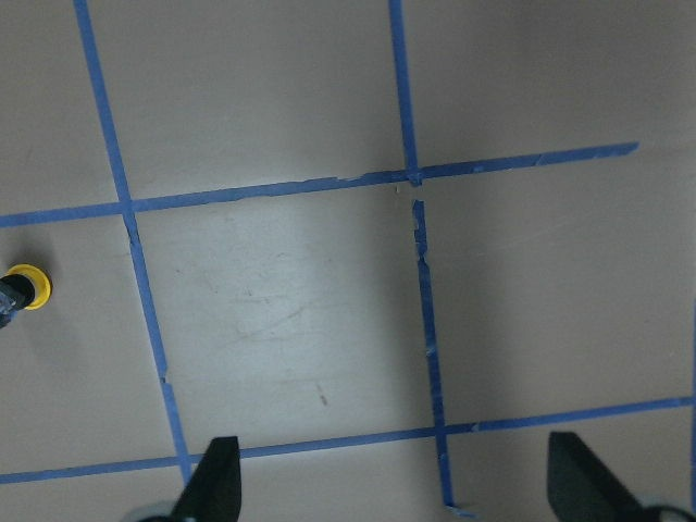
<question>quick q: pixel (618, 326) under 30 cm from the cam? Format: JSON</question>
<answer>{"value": false}</answer>
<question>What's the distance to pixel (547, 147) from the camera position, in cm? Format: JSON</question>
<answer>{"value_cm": 38.2}</answer>
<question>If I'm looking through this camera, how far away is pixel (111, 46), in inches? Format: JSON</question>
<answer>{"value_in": 13.6}</answer>
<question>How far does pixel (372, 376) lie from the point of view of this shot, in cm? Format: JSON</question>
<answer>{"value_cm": 42.5}</answer>
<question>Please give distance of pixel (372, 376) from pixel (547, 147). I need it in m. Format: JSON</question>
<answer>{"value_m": 0.230}</answer>
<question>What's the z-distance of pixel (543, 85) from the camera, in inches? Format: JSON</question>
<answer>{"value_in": 14.6}</answer>
